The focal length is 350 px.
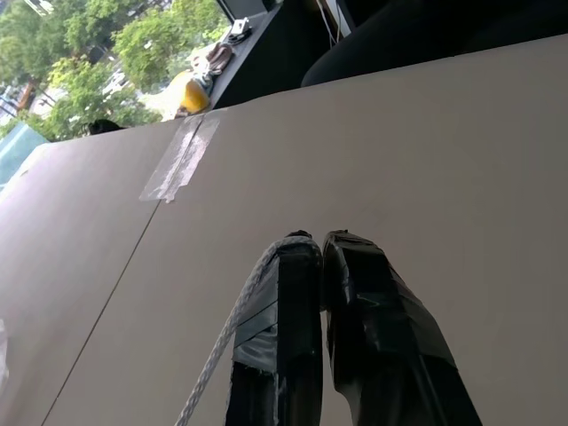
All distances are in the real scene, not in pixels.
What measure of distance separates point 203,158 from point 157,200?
0.199 feet

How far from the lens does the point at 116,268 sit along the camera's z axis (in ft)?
1.007

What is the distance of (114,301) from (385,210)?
222 millimetres

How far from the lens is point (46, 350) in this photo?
28.7 cm

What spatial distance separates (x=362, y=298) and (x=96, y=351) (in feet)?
0.847

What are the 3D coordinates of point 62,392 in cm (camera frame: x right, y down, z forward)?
(-15.6, 12.8, 24.9)

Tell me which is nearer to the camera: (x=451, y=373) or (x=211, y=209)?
(x=451, y=373)

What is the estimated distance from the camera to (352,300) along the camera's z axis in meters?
0.067

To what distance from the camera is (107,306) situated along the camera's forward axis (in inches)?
11.05

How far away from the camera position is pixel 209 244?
0.850 feet

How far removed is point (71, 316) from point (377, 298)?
313 millimetres

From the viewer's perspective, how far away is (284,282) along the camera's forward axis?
2.75 inches

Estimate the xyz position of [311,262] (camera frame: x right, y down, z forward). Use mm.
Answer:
(7, 11, 78)

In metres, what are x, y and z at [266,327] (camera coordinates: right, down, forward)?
(-0.002, 0.020, 0.061)

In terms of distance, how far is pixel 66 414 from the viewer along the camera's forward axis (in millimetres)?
236

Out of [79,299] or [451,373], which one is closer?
[451,373]

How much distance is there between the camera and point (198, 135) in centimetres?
38.3

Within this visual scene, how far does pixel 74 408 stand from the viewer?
0.235 metres

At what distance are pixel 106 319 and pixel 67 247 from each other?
0.521 ft
